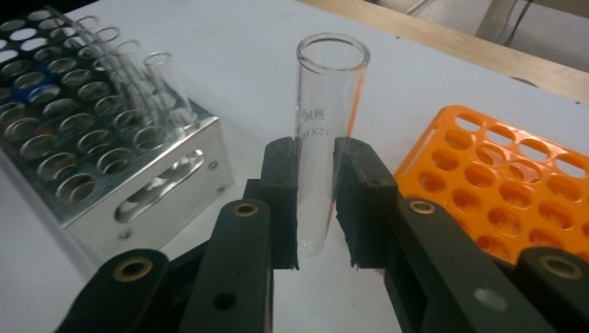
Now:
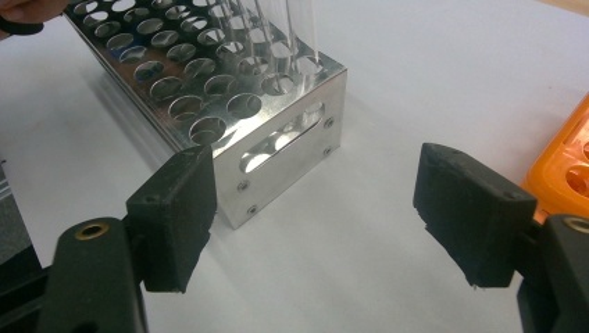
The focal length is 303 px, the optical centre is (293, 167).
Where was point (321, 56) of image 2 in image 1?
[194, 107]
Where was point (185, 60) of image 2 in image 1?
[62, 116]
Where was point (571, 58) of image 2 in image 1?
[433, 91]
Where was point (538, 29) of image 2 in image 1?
[409, 65]
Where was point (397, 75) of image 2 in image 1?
[291, 111]
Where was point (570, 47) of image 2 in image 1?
[432, 81]
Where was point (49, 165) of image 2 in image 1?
out of view
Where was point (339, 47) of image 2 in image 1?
[240, 86]
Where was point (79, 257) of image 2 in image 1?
on the gripper
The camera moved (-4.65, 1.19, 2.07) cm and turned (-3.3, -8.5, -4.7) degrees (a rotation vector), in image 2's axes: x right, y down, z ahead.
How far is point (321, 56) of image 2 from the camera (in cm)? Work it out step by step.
In image 1: (194, 107)
Lens distortion: small
With the camera's turn undone = (194, 107) rotated by (3.3, 8.5, 4.7) degrees = (247, 85)
Parallax in x = 247 − 321 = -74 px
Pixels from centre = 247 − 293 = -46 px
Depth = (focal length × move right − pixels from centre × move ahead) / parallax = (303 × (-4.65) − (-46) × 2.07) / (-74) = (-1408.95 − (-95.22)) / (-74) = -1313.73 / (-74) = 17.8 cm
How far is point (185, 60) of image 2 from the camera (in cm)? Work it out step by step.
In image 1: (62, 116)
Lens distortion: small
With the camera's turn undone = (62, 116) rotated by (3.3, 8.5, 4.7) degrees = (129, 88)
Parallax in x = 129 − 185 = -56 px
Pixels from centre = 129 − 293 = -164 px
Depth = (focal length × move right − pixels from centre × move ahead) / parallax = (303 × (-4.65) − (-164) × 2.07) / (-56) = (-1408.95 − (-339.48)) / (-56) = -1069.47 / (-56) = 19.1 cm
